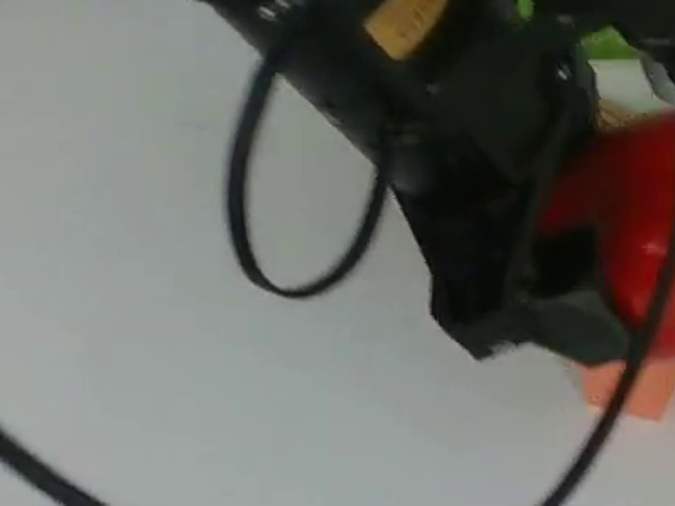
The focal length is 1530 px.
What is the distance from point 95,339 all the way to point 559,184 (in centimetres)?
39.1

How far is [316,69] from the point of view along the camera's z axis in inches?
16.58

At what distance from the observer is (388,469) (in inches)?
27.19

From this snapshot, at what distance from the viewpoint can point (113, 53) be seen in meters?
1.021

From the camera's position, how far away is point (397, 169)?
0.452 metres

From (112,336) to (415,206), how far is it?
15.05 inches

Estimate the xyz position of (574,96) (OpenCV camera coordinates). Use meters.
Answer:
(0.073, -0.048, 0.468)

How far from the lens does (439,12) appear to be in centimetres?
41.9

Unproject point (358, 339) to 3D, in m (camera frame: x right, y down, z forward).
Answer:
(0.010, 0.043, 0.760)

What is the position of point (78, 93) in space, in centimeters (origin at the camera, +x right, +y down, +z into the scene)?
(-15.9, -9.9, 99.6)

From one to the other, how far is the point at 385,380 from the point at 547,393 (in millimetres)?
82

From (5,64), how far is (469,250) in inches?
25.65

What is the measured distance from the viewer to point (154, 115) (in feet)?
3.130

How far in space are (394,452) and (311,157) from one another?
23.9cm

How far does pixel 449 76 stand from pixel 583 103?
0.064 m

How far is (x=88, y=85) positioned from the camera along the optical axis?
3.284 feet

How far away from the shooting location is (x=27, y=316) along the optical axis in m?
0.843

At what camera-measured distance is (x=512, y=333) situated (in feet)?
1.455
